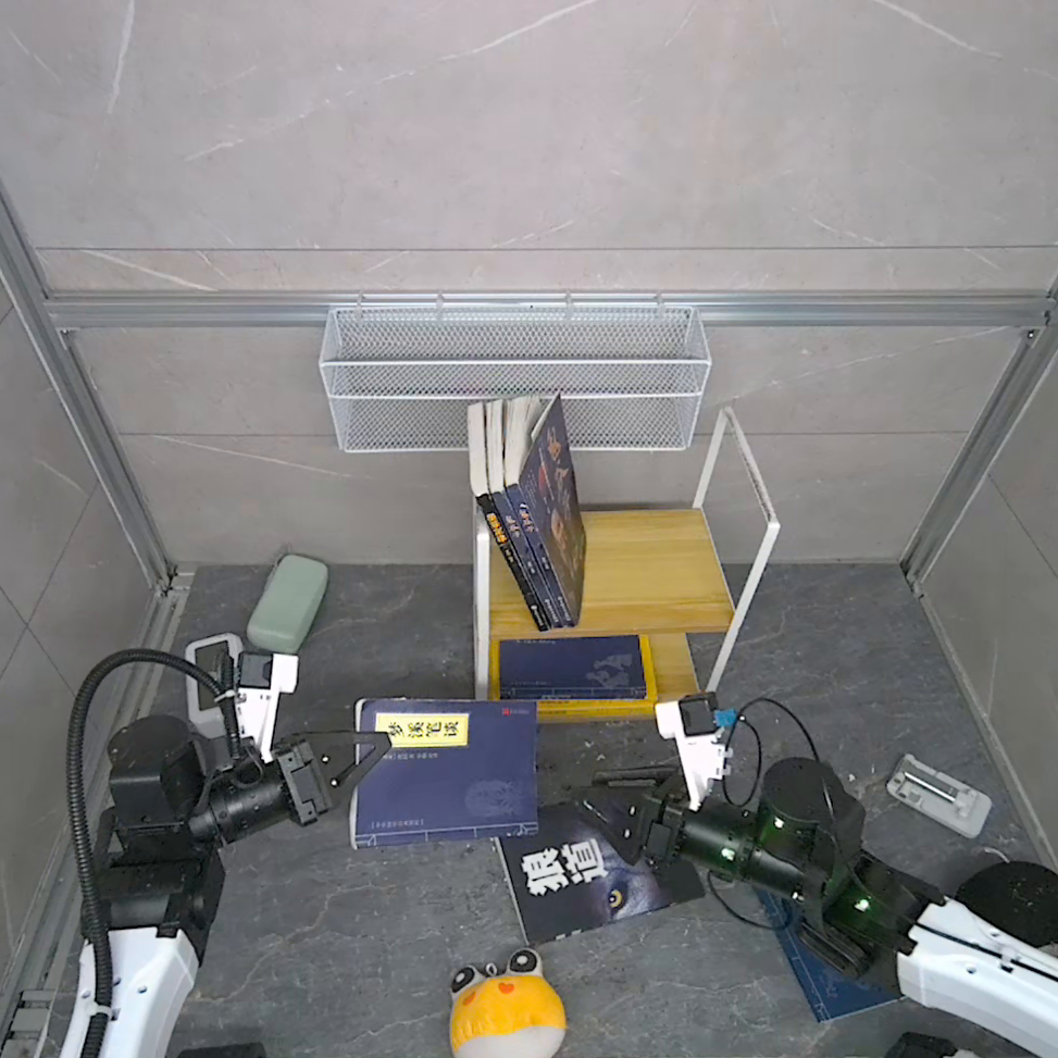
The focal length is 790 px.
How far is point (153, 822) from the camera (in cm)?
56.8
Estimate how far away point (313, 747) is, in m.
0.658
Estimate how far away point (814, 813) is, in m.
0.559
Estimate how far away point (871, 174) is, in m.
0.840
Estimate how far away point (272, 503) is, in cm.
113.4
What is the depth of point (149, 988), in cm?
49.7
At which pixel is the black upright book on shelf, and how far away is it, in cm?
(476, 428), 79.1 cm
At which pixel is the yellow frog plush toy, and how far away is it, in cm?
(507, 1021), 74.5 cm
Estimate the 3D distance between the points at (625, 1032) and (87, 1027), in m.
0.530
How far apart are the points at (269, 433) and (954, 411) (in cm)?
92.1
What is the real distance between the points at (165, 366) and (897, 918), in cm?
101.1
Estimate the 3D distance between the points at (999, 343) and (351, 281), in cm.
80.1
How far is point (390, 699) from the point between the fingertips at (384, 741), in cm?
3.7
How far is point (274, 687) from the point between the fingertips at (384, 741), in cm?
11.1
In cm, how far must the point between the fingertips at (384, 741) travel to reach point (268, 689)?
11.5
